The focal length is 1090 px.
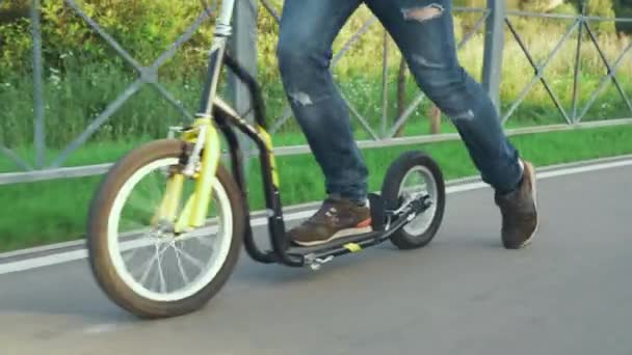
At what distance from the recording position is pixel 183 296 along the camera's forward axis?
3385 millimetres

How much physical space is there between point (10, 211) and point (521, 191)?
223 cm

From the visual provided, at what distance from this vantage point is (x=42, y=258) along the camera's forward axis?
420 cm

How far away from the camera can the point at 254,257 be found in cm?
360

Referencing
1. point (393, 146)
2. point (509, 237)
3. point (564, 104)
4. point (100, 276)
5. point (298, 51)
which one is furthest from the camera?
point (564, 104)

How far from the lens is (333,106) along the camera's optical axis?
3906 millimetres

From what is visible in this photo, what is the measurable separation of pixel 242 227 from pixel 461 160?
412cm

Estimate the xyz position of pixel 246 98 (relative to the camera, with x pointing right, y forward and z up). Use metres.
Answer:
(-0.38, 5.93, 0.43)

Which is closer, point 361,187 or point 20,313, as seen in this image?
point 20,313

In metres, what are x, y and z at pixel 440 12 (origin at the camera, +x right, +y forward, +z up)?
(0.45, 3.91, 0.59)

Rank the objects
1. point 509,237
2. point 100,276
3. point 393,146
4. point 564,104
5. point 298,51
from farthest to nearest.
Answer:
point 564,104, point 393,146, point 509,237, point 298,51, point 100,276

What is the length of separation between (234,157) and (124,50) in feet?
8.71

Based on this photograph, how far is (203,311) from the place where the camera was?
11.4 feet

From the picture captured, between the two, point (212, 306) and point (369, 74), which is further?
point (369, 74)

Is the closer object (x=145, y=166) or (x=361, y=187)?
(x=145, y=166)

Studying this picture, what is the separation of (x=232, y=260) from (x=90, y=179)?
2.20m

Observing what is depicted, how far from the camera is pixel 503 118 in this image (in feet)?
26.9

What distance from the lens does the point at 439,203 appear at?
464 cm

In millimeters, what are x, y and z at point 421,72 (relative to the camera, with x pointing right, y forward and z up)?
(388, 3996, 388)

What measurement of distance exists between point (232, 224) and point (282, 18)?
834 millimetres

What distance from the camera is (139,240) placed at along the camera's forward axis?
3377mm

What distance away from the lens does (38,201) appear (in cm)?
500

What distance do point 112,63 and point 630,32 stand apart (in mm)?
6817
